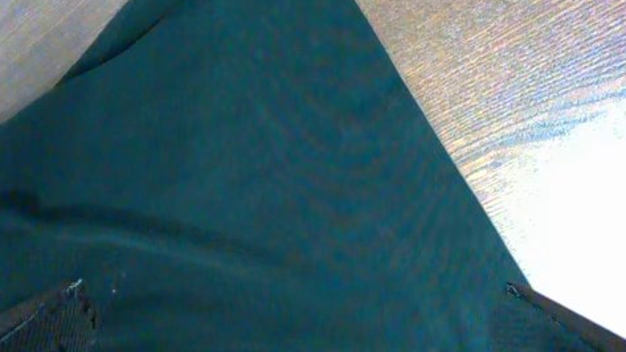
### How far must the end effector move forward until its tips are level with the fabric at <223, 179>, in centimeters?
The fabric at <223, 179>: 21.9 cm.

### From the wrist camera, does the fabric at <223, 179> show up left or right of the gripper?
Left, no doubt.

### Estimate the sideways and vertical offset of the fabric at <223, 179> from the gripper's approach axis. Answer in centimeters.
It's 5.4 cm to the left and 9.0 cm down.

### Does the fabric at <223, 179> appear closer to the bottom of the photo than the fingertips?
No.

